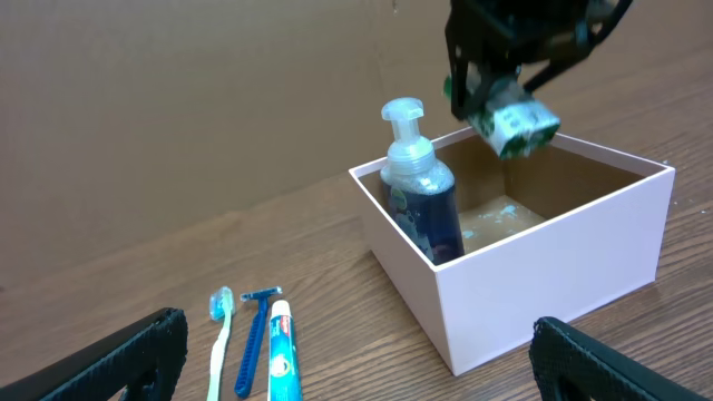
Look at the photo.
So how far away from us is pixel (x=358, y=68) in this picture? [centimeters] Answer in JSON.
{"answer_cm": 56.9}
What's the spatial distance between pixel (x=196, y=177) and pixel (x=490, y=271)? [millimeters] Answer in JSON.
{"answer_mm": 494}
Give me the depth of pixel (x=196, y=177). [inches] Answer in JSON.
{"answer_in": 22.6}
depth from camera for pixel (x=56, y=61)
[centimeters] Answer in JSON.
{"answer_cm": 46.5}
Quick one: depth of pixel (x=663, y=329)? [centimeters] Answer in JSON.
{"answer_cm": 25.4}
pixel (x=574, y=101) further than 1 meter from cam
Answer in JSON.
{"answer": false}
